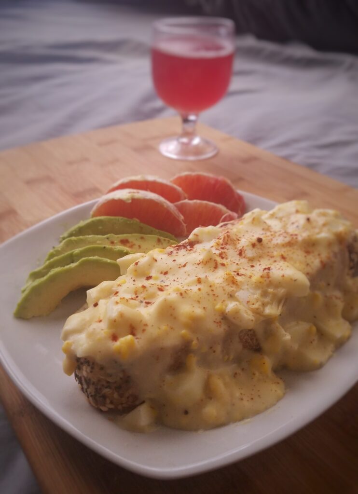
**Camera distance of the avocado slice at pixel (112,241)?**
45.5cm or so.

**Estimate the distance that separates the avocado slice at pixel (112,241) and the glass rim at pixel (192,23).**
roughly 28.8cm

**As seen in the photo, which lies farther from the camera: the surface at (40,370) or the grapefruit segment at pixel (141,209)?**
The grapefruit segment at pixel (141,209), it's more distant.

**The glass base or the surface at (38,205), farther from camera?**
It's the glass base.

